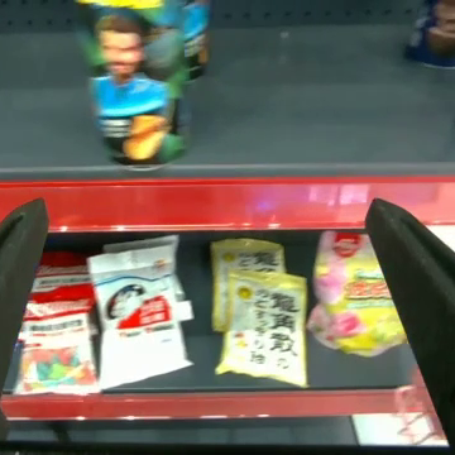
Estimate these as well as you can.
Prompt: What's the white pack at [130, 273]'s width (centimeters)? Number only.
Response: 11.8

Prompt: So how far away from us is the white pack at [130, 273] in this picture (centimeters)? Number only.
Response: 70.8

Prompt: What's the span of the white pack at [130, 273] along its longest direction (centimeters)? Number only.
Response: 21.1

